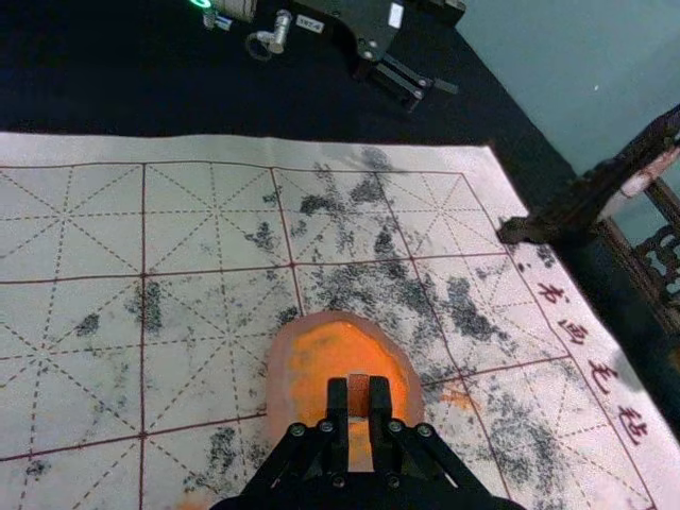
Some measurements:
Q: Let me know the depth of the small block near (358,394).
A. 15 cm
B. 27 cm
C. 49 cm
D. 9 cm
A: A. 15 cm
Q: Does point (525,303) fall at a range of less than 70 cm from the camera?
A. No
B. Yes
A: B. Yes
Q: 50 cm — is point (114,122) closer than that to the camera?
A. No
B. Yes
A: B. Yes
Q: Point (155,308) is how far from the camera?
A. 47 cm
B. 86 cm
C. 26 cm
D. 14 cm
A: C. 26 cm
Q: depth from camera for point (529,298)
A. 34 cm
B. 17 cm
A: A. 34 cm
